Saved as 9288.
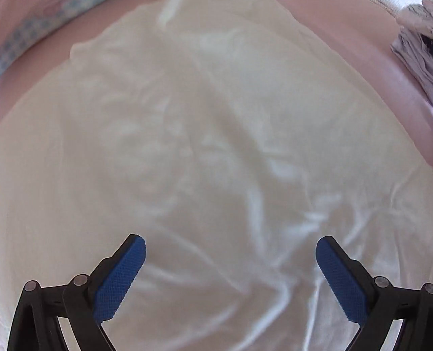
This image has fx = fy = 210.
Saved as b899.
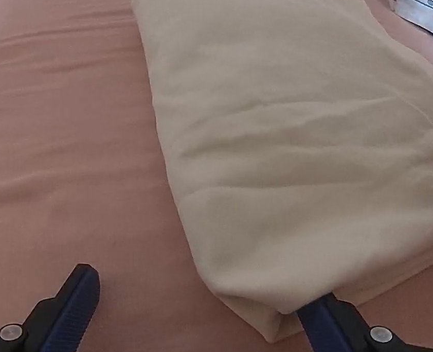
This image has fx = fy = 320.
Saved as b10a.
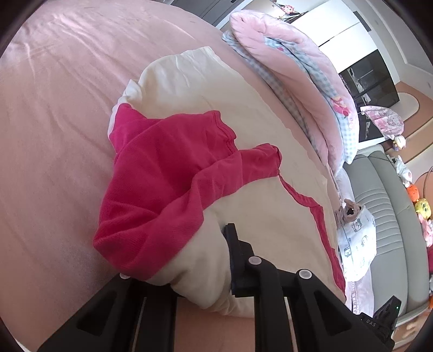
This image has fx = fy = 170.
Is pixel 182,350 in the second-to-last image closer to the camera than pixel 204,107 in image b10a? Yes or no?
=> Yes
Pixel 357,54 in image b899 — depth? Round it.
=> About 6 inches
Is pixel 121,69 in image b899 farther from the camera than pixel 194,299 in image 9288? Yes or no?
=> Yes
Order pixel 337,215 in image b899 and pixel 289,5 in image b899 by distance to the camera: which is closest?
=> Pixel 337,215 in image b899
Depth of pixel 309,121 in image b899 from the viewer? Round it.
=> About 5 inches
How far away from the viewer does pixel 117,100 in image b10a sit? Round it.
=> About 5 inches
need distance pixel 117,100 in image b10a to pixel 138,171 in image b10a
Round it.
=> About 4 inches
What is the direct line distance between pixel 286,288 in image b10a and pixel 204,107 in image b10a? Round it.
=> About 8 inches
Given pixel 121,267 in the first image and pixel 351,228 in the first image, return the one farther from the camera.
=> Pixel 351,228 in the first image
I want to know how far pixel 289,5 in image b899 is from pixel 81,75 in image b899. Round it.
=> About 6 inches
